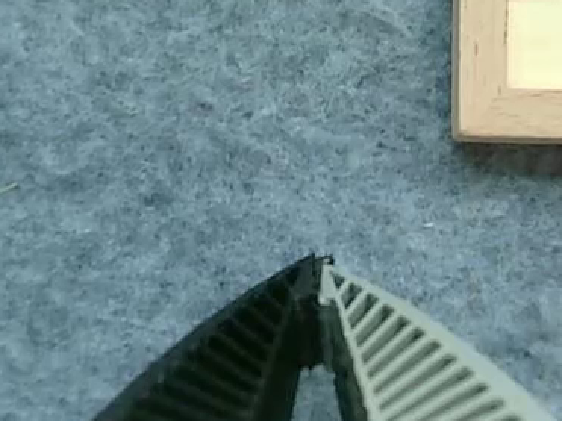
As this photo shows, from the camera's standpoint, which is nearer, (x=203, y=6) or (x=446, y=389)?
(x=446, y=389)

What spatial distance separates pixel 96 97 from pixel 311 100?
43 millimetres

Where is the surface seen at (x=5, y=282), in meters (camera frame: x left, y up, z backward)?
(0.053, -0.014, -0.142)

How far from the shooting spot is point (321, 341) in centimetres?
11.8

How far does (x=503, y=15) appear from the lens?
4.97 inches

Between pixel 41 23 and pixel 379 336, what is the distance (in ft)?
0.305

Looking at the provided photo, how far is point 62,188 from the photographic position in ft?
0.463

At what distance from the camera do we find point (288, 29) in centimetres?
13.7

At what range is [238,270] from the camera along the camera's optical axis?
13.7 cm

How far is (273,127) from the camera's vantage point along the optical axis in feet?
0.450

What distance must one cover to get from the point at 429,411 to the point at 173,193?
7.1 centimetres

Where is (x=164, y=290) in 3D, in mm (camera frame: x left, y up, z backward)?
(23, -15, -139)

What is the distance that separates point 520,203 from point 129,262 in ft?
0.256

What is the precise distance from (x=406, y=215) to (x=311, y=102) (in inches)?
1.17

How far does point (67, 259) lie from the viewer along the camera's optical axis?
0.141 meters

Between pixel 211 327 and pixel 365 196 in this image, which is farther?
pixel 365 196

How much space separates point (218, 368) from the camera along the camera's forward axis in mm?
102

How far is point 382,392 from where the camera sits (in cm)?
9.3

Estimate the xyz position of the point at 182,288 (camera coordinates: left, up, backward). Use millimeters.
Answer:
(19, -15, -138)

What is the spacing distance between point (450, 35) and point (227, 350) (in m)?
0.076
